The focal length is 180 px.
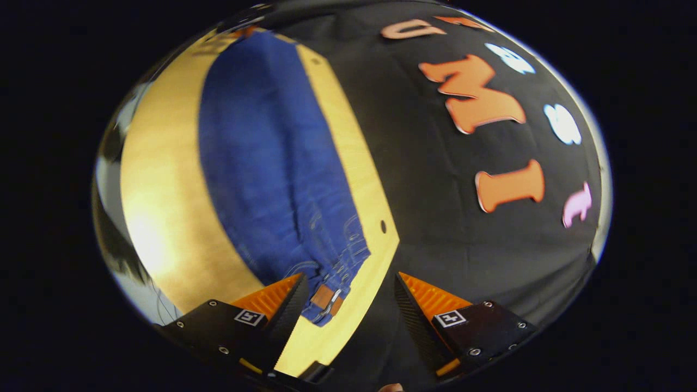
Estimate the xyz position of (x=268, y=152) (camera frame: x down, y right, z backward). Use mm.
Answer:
(-81, -122, -234)

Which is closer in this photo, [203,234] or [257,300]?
[257,300]

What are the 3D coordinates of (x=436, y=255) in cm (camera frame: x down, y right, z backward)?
(26.6, 37.2, -65.0)

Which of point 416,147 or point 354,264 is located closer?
point 354,264

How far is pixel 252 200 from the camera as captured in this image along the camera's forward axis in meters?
0.198

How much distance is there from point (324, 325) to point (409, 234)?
58.3 centimetres

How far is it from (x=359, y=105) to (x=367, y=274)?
2.271ft

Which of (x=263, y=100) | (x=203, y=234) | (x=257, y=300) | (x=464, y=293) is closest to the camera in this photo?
(x=257, y=300)

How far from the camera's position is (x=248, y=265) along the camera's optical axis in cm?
16.8

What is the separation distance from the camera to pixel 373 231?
52.1 centimetres

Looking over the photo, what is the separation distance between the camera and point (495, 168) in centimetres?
46.1

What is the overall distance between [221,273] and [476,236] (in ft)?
2.593

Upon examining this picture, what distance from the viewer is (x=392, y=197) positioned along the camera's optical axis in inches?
27.39

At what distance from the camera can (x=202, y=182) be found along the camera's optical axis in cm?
13.9

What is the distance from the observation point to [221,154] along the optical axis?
0.541 feet

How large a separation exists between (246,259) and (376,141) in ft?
2.065

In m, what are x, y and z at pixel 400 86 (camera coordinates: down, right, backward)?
(-0.492, 0.195, -0.515)

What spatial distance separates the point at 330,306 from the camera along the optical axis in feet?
0.745

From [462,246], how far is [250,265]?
75.1 centimetres

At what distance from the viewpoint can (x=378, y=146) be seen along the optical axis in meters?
0.650

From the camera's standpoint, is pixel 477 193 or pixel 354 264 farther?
pixel 477 193

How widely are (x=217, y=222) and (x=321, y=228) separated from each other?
6.80 inches

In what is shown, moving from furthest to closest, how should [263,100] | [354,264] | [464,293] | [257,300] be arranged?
[464,293] → [354,264] → [263,100] → [257,300]
